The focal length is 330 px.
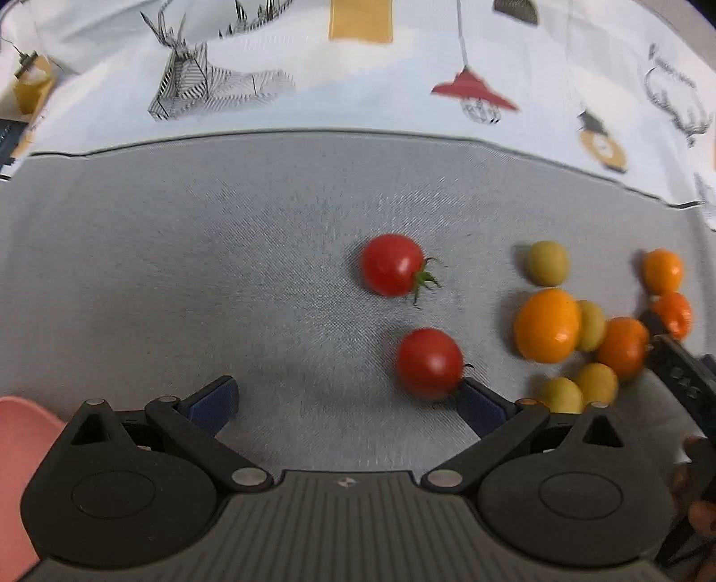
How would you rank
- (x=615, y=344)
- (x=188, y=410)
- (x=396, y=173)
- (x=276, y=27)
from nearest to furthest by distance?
(x=188, y=410) < (x=615, y=344) < (x=396, y=173) < (x=276, y=27)

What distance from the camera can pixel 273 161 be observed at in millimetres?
195

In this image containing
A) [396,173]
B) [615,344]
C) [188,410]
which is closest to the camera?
[188,410]

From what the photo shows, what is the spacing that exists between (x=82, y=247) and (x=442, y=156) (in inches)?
9.84

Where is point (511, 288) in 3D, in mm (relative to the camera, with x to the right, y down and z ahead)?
(92, -6, 174)

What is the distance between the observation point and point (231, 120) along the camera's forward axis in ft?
0.678

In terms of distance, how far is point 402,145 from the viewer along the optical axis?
20.4cm

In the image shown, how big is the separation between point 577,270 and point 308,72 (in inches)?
9.86

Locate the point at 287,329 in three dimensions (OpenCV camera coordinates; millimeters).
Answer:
(-30, 15, 161)

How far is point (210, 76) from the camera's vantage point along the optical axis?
218 mm

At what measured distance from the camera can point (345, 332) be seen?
161 mm

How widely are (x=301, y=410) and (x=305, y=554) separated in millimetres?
108

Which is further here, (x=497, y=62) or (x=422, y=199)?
(x=497, y=62)

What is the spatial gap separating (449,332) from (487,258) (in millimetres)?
52

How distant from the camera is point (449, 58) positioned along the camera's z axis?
23.9 cm

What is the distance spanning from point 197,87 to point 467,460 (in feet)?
0.993

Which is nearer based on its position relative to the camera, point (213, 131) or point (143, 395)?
point (143, 395)

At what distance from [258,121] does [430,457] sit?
235mm

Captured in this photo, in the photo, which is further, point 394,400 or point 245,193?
point 245,193

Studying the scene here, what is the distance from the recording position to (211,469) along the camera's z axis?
0.061 metres

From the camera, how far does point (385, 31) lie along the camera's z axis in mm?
237

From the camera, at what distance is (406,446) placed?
5.61 inches

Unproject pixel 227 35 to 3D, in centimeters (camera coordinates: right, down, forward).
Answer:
(-11.4, -24.8, 22.3)
